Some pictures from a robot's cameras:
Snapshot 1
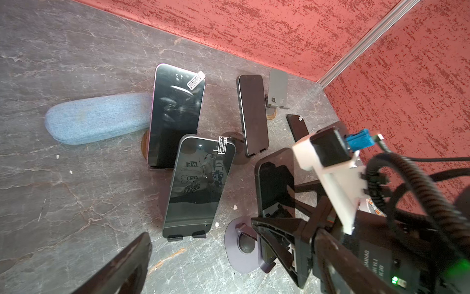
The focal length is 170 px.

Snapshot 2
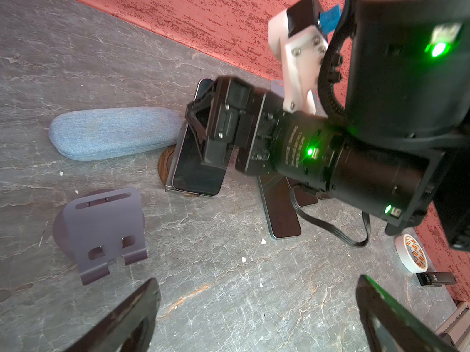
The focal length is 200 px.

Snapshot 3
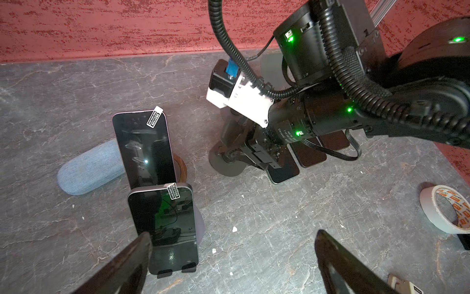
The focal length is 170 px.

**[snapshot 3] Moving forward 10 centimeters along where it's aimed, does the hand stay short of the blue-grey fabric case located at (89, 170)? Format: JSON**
{"value": true}

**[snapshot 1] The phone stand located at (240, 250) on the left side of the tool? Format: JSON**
{"value": false}

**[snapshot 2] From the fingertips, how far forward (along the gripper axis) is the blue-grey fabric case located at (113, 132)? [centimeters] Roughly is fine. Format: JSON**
{"value_cm": 21}

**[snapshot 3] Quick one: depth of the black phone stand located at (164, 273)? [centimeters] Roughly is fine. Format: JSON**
{"value_cm": 24}

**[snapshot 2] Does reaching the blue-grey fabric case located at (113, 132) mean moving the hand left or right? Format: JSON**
{"value": "left"}

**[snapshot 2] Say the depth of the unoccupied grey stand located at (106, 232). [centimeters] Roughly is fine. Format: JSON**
{"value_cm": 20}

